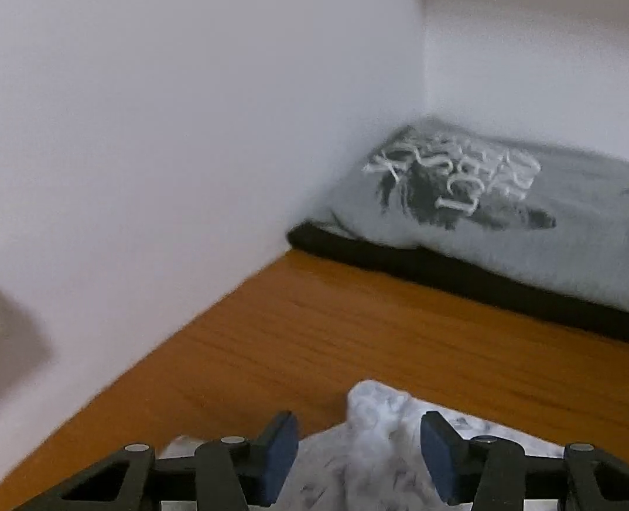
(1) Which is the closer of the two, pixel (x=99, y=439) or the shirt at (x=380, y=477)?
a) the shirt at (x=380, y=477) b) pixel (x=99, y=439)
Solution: a) the shirt at (x=380, y=477)
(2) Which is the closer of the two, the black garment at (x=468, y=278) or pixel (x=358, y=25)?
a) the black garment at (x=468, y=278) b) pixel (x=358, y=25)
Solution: a) the black garment at (x=468, y=278)
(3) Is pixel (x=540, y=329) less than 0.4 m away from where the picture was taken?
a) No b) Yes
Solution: b) Yes
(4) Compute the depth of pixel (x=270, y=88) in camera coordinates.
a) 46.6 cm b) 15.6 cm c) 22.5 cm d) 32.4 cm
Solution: d) 32.4 cm
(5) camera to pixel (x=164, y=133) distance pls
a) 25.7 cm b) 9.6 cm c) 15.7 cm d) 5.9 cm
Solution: a) 25.7 cm
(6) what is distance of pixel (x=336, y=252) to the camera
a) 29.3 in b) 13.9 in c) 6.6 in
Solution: b) 13.9 in
